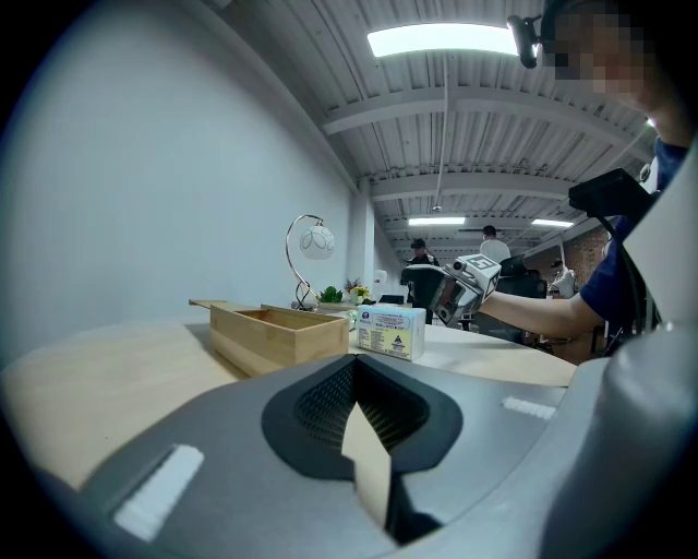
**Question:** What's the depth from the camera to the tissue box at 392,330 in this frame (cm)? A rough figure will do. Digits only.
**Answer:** 32

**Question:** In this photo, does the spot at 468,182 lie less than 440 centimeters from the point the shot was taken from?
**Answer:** yes

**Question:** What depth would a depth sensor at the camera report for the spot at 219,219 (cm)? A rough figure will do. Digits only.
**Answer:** 78

